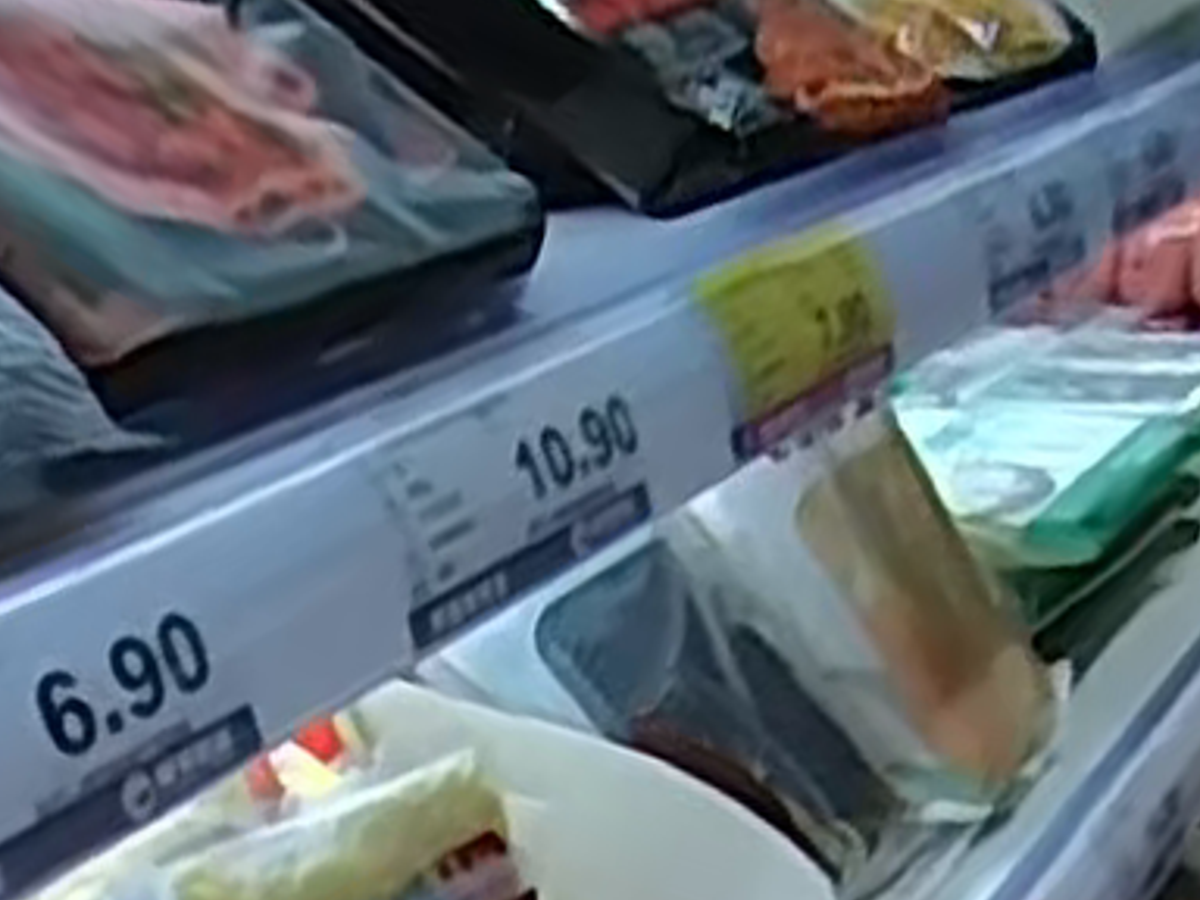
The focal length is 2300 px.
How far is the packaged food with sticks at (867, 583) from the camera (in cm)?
83.5
